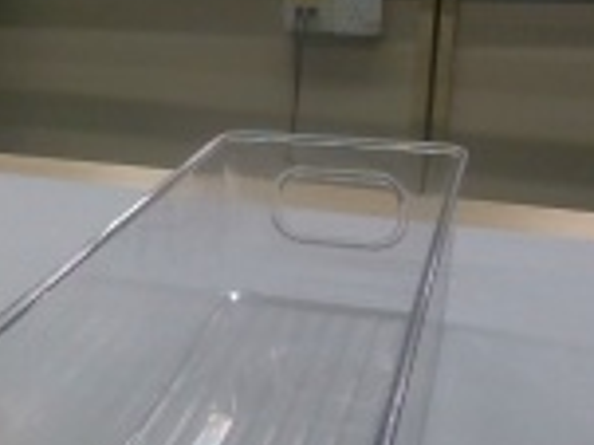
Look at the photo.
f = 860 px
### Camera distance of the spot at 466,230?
0.458 m

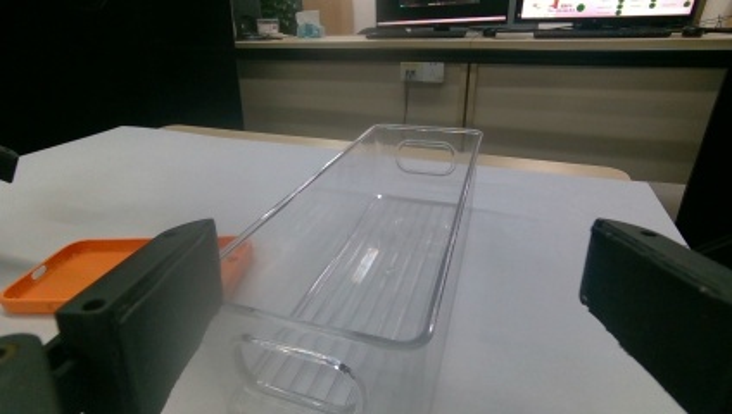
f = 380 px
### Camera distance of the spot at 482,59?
1.066 m

